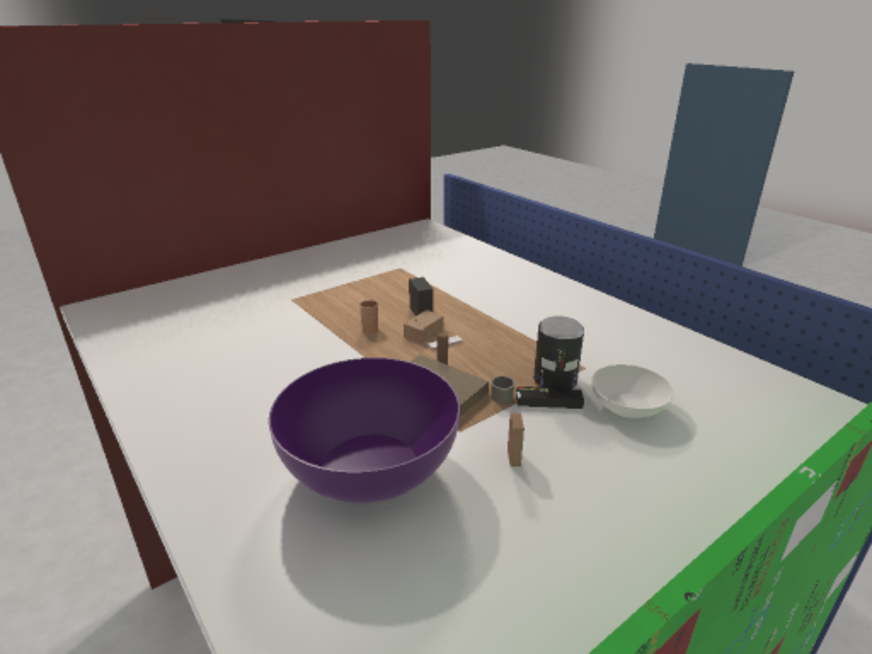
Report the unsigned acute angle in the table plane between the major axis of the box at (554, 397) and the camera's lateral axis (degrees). 4
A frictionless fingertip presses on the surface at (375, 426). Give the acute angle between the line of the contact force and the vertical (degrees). 37
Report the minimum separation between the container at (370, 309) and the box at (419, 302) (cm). 8
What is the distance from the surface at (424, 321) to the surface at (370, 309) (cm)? 11
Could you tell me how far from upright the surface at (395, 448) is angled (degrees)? 89
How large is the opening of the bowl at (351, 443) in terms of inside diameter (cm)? 24
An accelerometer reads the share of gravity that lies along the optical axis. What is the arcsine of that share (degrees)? 29
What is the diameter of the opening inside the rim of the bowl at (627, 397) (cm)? 12
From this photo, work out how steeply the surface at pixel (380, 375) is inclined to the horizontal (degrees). 78
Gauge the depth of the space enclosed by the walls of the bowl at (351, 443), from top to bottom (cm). 10
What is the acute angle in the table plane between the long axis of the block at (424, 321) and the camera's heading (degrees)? 37
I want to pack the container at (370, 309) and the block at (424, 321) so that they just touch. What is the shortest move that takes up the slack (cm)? 6
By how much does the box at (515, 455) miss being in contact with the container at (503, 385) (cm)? 11
